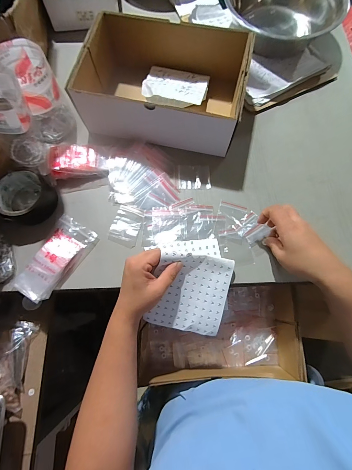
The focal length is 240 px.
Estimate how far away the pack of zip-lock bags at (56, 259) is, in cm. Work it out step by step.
Opposite edges: (82, 226), (28, 299)
True size: about 15.2 cm
Size in pixels = sqrt((82 - 28)^2 + (299 - 226)^2) = 91 px
Distance = focal length * true size / size in pixels = 240 * 15.2 / 91 = 40.1 cm
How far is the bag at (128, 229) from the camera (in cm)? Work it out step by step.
Opposite edges: (133, 207), (121, 245)
True size: about 7.0 cm
Size in pixels = sqrt((133 - 121)^2 + (245 - 207)^2) = 40 px
Distance = focal length * true size / size in pixels = 240 * 7.0 / 40 = 42.0 cm
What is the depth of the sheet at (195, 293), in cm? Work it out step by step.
Opposite edges: (203, 239), (180, 331)
True size: about 14.9 cm
Size in pixels = sqrt((203 - 180)^2 + (331 - 239)^2) = 95 px
Distance = focal length * true size / size in pixels = 240 * 14.9 / 95 = 37.6 cm
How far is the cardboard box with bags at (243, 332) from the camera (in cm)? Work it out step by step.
Opposite edges: (138, 336), (299, 331)
True size: about 31.0 cm
Size in pixels = sqrt((299 - 138)^2 + (336 - 331)^2) = 161 px
Distance = focal length * true size / size in pixels = 240 * 31.0 / 161 = 46.2 cm
